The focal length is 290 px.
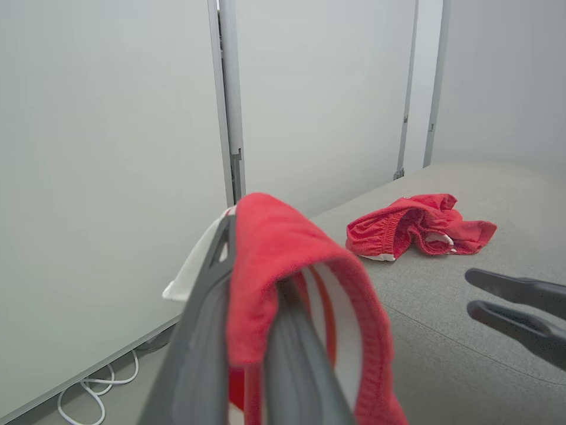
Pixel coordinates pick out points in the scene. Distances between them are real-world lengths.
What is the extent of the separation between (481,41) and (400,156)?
57.4 cm

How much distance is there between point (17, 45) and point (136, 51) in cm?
20.3

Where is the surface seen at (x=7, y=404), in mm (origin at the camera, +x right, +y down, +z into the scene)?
(-564, 399, 516)

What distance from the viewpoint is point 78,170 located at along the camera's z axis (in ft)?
1.699

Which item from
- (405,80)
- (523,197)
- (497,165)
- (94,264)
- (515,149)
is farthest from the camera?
(405,80)

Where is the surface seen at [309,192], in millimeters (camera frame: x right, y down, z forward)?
(96, -75, 1092)

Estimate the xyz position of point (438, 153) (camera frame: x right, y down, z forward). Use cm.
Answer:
(72.0, -27.5, 140.6)

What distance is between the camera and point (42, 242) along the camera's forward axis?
1.643 ft

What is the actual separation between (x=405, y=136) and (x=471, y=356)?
130.3 centimetres

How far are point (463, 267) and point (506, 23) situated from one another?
109.7 cm

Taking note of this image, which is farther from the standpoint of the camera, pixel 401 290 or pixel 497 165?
pixel 497 165

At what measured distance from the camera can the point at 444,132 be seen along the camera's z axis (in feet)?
4.447

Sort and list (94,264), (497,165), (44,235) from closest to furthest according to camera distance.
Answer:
1. (44,235)
2. (94,264)
3. (497,165)

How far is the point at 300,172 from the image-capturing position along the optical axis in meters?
1.027

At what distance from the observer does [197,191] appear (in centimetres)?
73.6

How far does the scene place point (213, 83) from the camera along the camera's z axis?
69.1 centimetres

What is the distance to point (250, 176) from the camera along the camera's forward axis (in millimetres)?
863

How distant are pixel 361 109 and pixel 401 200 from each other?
2.559ft

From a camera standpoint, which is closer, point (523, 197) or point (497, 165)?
point (523, 197)

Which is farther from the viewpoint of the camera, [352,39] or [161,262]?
[352,39]

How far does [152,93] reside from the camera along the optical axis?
58.7 centimetres

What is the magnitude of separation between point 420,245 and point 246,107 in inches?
21.59

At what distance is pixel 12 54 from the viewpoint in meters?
0.399
